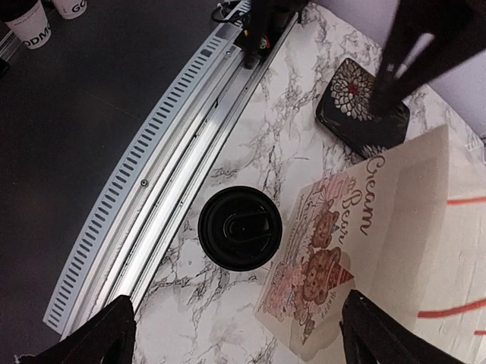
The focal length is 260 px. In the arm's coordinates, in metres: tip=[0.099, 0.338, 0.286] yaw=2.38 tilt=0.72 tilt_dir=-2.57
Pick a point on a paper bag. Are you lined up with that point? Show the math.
Paper bag: pixel (363, 230)
Where the gripper would land if lowered straight down: (198, 263)
Error right in the image ≈ 0.127 m
Error up in the image ≈ 0.034 m
Image right, in the arm's axes = (cos(yaw), sin(yaw)) = (cos(2.38), sin(2.38)) = (-0.724, 0.690)
Image up, in the arm's axes = (-sin(yaw), cos(yaw)) = (-0.690, -0.724)
Move = error right · image right + error up · image up = 0.127 · (-0.724, 0.690) + 0.034 · (-0.690, -0.724) = (-0.115, 0.063) m
Goal = tip + move = (0.099, 0.338) + (-0.115, 0.063) = (-0.016, 0.401) m
Length of the move = √((-0.115)² + 0.063²) = 0.131 m
Lined up (within 0.02 m)? 0.131 ≥ 0.02, so no
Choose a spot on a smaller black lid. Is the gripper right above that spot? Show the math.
Smaller black lid: pixel (240, 221)
Where the gripper would land if lowered straight down: (198, 263)
Error right in the image ≈ 0.034 m
Error up in the image ≈ 0.050 m
Image right, in the arm's axes = (cos(yaw), sin(yaw)) = (cos(2.38), sin(2.38)) = (-0.724, 0.690)
Image up, in the arm's axes = (-sin(yaw), cos(yaw)) = (-0.690, -0.724)
Move = error right · image right + error up · image up = 0.034 · (-0.724, 0.690) + 0.050 · (-0.690, -0.724) = (-0.059, -0.013) m
Goal = tip + move = (0.099, 0.338) + (-0.059, -0.013) = (0.040, 0.325) m
Length of the move = √((-0.059)² + (-0.013)²) = 0.060 m
Lined up (within 0.02 m)? 0.060 ≥ 0.02, so no
